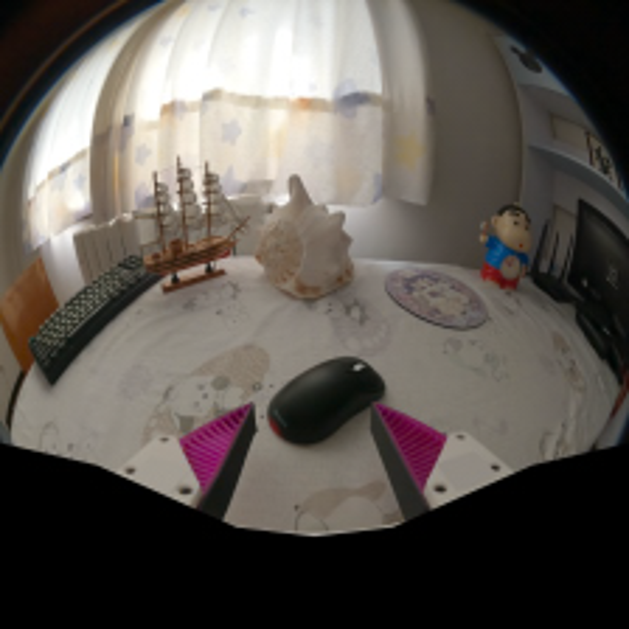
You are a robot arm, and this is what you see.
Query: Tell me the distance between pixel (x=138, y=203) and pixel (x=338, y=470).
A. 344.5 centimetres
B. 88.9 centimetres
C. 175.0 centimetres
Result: B
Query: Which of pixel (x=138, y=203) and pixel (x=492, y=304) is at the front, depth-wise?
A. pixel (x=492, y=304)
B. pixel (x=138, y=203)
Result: A
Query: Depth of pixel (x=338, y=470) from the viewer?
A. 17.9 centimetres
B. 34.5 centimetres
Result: A
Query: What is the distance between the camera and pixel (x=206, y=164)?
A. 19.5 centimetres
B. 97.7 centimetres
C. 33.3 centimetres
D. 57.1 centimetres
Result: C
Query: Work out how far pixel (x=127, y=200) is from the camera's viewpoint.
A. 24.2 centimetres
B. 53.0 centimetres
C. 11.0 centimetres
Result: B
